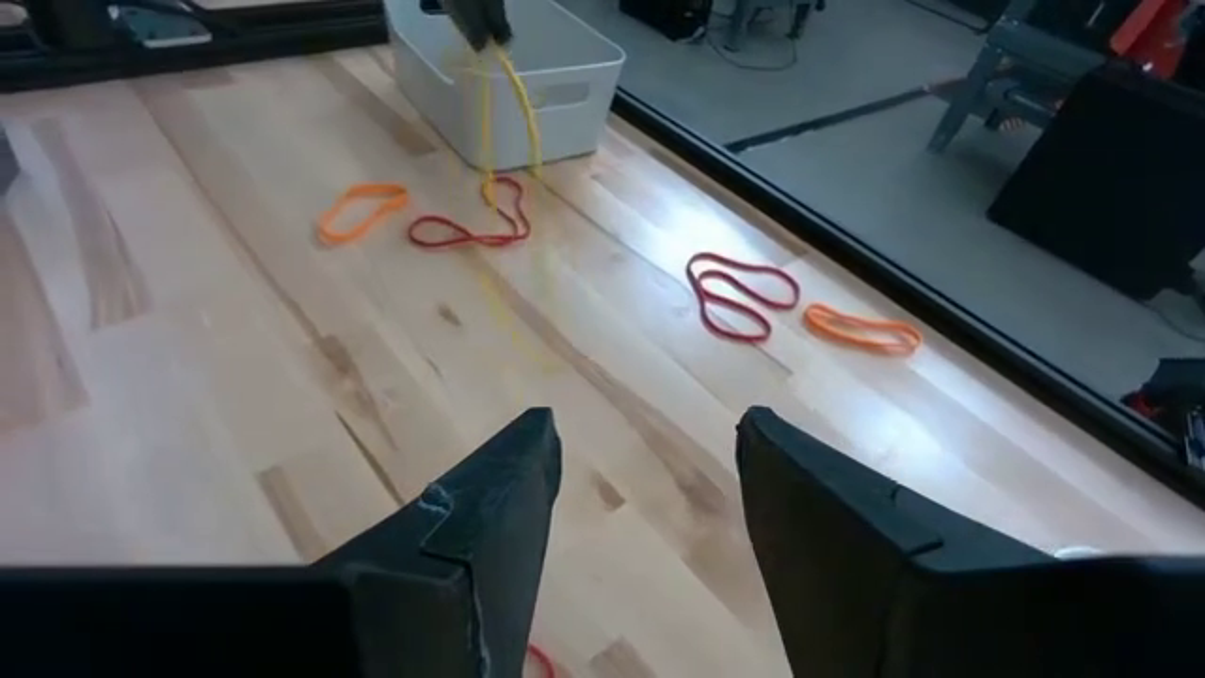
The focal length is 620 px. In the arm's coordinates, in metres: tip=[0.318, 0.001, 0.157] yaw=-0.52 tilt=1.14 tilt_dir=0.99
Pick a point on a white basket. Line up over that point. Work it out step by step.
White basket: pixel (584, 76)
Going straight down, the gripper lands: below the picture
Error right in the picture ≈ -0.009 m
Error up in the picture ≈ 0.395 m
Picture right, in the arm's axes = (cos(yaw), sin(yaw)) = (cos(-0.52), sin(-0.52)) = (0.868, -0.497)
Picture up, in the arm's axes = (-sin(yaw), cos(yaw)) = (0.497, 0.868)
Move = error right × picture right + error up × picture up = -0.009 × (0.868, -0.497) + 0.395 × (0.497, 0.868) = (0.189, 0.347) m
New position = tip + move = (0.318, 0.001) + (0.189, 0.347) = (0.507, 0.348) m
Distance to move = √(0.189² + 0.347²) = 0.395 m
Lined up to begin with (within 0.02 m)? 0.395 ≥ 0.02, so no
